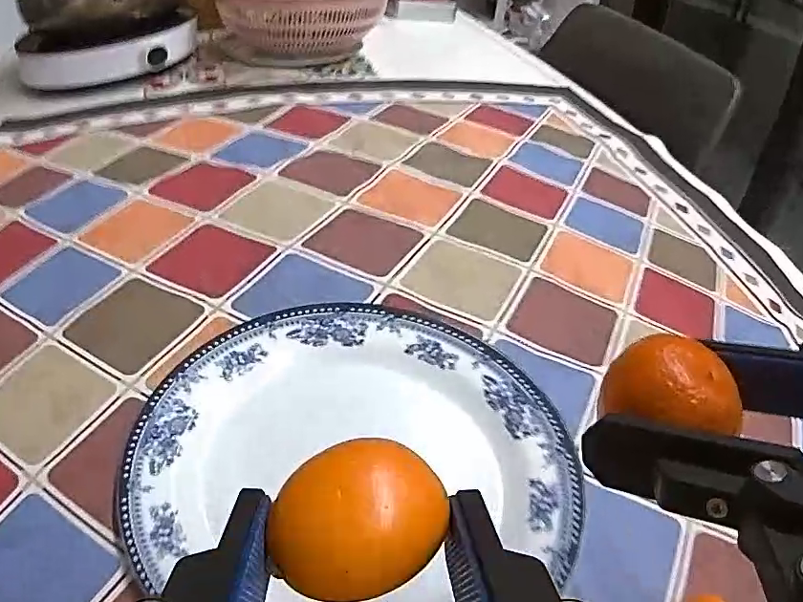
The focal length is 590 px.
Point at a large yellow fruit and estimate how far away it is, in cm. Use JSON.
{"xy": [362, 516], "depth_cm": 10.6}
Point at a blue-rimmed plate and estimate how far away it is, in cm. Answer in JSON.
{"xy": [298, 382], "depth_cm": 30.6}
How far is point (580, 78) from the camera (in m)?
0.758
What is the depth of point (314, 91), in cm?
60.9
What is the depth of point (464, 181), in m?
0.482
